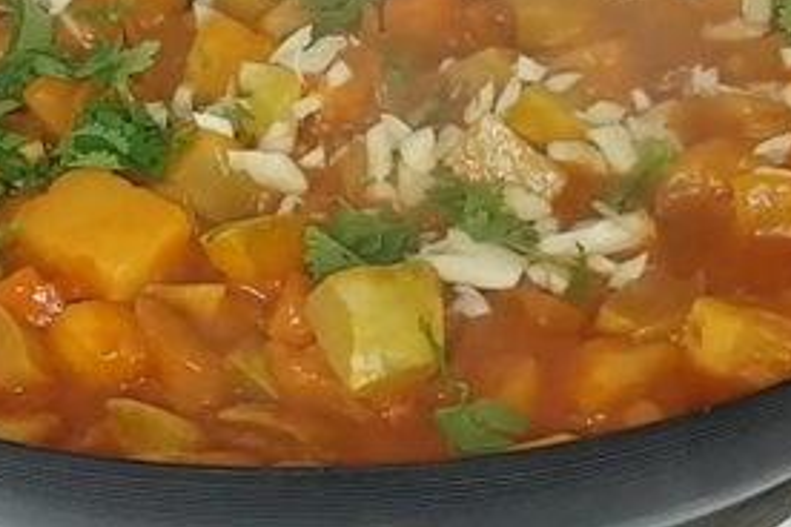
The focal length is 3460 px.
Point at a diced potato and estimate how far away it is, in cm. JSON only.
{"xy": [101, 233], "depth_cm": 55.7}
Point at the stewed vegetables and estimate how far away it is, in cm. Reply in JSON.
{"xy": [348, 75], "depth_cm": 59.4}
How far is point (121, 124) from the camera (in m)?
0.58
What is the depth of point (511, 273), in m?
0.56
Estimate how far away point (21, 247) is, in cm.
56.4
